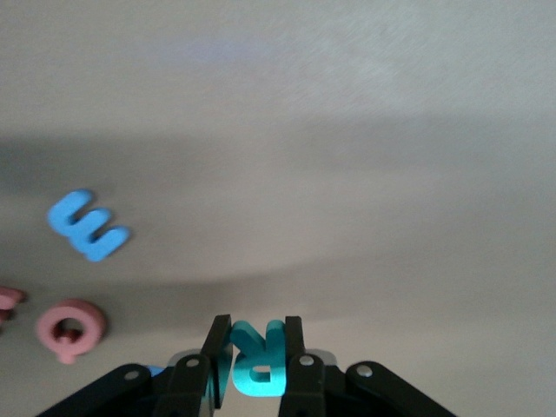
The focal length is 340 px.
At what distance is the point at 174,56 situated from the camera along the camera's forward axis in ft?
0.554

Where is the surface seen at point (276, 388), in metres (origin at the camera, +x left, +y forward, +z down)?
(0.001, 0.147, 0.079)

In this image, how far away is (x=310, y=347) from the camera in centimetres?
23.2

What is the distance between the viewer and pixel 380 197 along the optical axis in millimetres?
208

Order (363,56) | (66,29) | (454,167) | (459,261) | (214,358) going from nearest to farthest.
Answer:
(214,358) < (66,29) < (363,56) < (454,167) < (459,261)

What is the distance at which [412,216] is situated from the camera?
21.6 centimetres

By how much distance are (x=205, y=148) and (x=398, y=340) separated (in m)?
0.190

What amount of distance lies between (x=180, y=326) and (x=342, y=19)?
7.95 inches

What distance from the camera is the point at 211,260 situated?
20.2cm

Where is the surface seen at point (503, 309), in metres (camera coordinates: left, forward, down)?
(-0.169, 0.251, 0.075)

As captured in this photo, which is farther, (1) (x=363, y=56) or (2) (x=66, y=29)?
(1) (x=363, y=56)

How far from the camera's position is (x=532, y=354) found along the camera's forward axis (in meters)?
0.270

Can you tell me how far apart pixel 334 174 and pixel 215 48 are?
0.094m

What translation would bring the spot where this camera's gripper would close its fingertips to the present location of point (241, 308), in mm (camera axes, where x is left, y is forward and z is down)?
(13, 51, 4)

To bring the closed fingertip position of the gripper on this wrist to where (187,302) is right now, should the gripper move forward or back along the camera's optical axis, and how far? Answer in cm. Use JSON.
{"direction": "forward", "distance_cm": 4.4}

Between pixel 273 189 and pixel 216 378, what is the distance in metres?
0.105

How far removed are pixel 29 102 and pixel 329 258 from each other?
0.184 meters

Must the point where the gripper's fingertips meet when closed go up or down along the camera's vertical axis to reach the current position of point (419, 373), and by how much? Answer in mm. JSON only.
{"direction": "down", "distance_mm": 65}

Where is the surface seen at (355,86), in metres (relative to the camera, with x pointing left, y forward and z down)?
(-0.042, 0.187, -0.069)

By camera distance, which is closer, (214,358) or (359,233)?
(214,358)

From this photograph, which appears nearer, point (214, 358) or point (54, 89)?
point (214, 358)

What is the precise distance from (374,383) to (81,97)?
7.12 inches

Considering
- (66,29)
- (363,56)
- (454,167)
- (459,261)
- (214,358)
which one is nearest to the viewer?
(214,358)

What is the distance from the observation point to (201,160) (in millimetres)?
185

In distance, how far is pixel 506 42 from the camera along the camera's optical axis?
0.194 metres

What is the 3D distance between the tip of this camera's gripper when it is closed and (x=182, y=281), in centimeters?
6.4

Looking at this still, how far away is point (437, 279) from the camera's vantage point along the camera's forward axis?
233 millimetres
